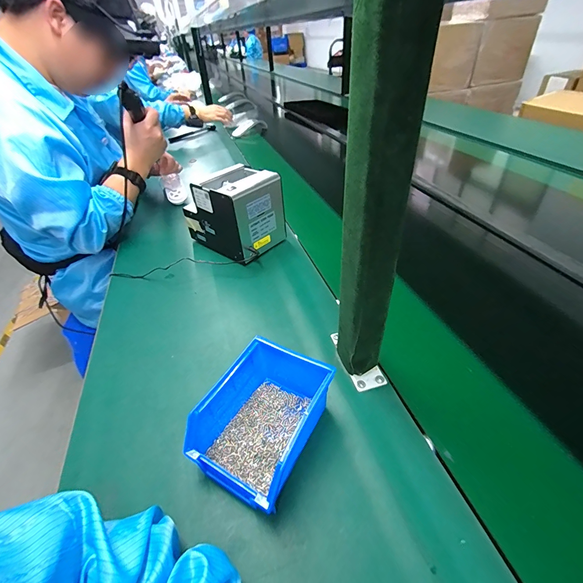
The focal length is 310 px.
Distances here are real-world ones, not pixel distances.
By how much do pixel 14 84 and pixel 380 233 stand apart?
2.477 feet

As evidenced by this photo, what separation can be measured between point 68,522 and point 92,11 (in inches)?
32.48

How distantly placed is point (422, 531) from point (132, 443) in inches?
12.45

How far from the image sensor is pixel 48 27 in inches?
23.92

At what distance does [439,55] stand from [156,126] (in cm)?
215.4

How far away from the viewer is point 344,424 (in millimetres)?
363

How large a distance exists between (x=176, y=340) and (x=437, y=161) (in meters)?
2.516

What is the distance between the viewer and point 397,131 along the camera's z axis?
0.752 feet

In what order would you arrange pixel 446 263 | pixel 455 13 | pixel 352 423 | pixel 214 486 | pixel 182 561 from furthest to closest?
pixel 455 13
pixel 446 263
pixel 352 423
pixel 214 486
pixel 182 561

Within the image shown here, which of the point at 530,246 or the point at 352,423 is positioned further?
the point at 530,246

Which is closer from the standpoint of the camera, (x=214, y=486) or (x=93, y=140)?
(x=214, y=486)

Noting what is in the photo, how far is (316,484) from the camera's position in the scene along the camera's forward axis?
318 mm

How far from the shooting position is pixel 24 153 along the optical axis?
556mm

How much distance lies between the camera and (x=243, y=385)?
0.368 metres

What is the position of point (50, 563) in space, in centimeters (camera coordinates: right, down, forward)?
(-15.1, 17.1, 19.6)

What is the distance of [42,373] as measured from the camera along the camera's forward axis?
126.6cm

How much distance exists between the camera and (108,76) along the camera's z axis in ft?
2.301

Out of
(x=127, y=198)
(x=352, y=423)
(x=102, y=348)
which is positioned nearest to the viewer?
(x=352, y=423)

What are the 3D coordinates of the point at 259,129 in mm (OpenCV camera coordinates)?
(-149, -757, 1459)

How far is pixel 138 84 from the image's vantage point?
6.315ft

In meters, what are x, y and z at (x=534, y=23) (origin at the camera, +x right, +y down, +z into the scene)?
(1.489, -1.645, 1.919)

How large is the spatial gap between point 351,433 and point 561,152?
4.292 feet

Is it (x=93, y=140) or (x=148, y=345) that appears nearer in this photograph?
(x=148, y=345)
